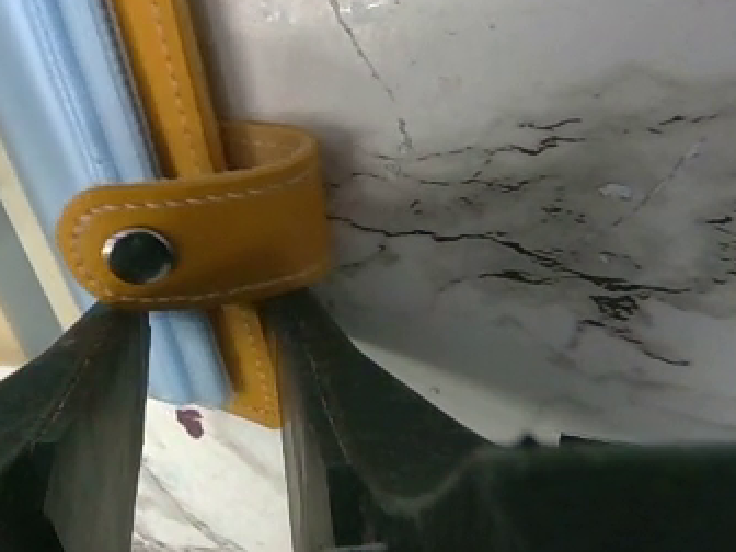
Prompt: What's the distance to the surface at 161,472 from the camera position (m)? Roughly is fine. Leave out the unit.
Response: 0.21

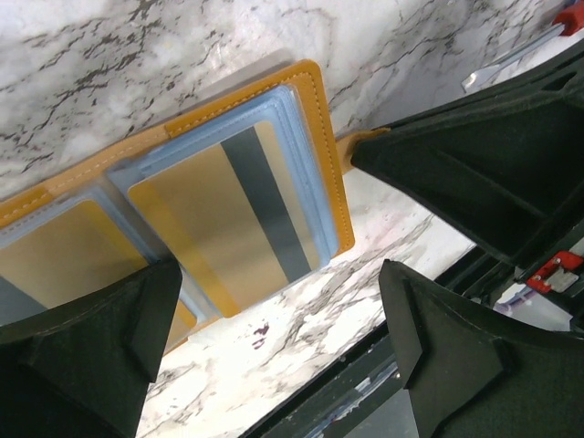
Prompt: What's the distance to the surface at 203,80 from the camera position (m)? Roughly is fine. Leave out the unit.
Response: 0.12

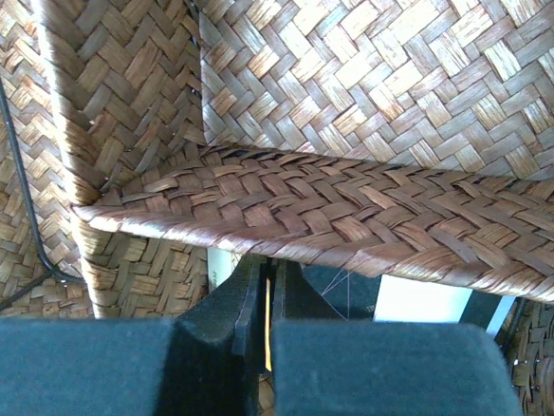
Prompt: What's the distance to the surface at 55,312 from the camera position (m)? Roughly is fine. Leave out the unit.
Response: 0.20

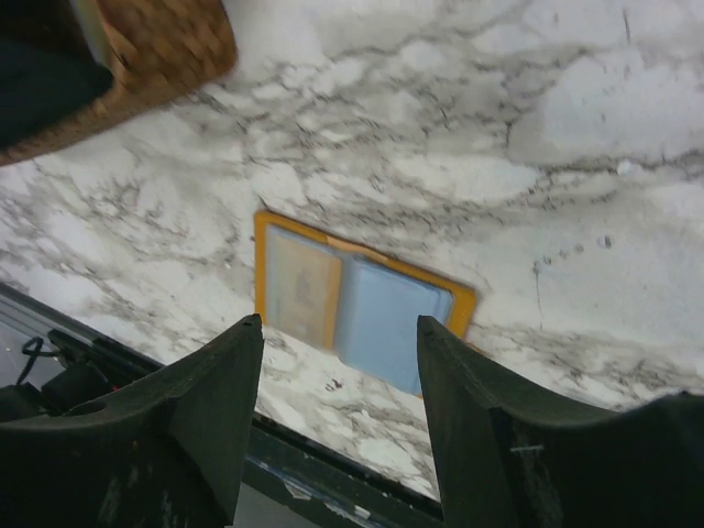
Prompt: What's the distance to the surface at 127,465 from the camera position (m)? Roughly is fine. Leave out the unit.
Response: 0.06

